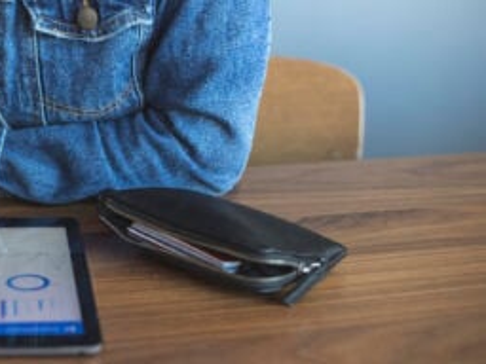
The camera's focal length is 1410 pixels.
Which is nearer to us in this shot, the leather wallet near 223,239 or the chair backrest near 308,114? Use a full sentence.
In the comparison between the leather wallet near 223,239 and the chair backrest near 308,114, the closer to the camera is the leather wallet.

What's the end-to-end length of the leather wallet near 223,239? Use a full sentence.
The maximum extent of the leather wallet near 223,239 is roughly 0.22 metres.

